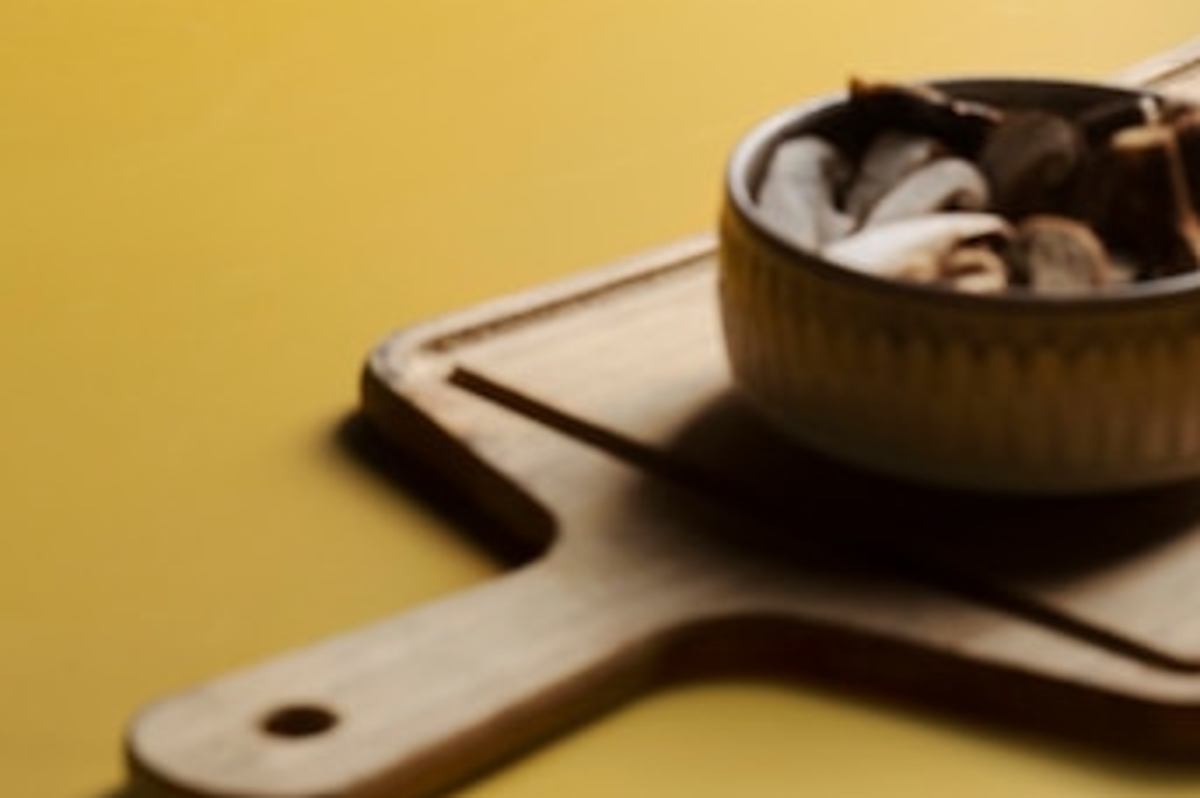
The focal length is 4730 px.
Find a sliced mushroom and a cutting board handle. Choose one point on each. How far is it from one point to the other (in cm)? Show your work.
Sliced mushroom: pixel (914, 243), depth ≈ 95.9 cm
Cutting board handle: pixel (414, 694), depth ≈ 89.9 cm
Difference in the image plane ≈ 12.6 cm
Depth difference = 95.9 - 89.9 = 6.0 cm
Distance = sqrt(difference in the image plane^2 + depth difference^2) = sqrt(12.6^2 + 6.0^2) = 14.0 cm
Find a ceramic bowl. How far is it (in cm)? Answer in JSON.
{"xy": [1023, 344], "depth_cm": 92.6}
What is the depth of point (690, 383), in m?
1.01
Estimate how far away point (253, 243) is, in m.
1.15
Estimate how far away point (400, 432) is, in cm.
102.7
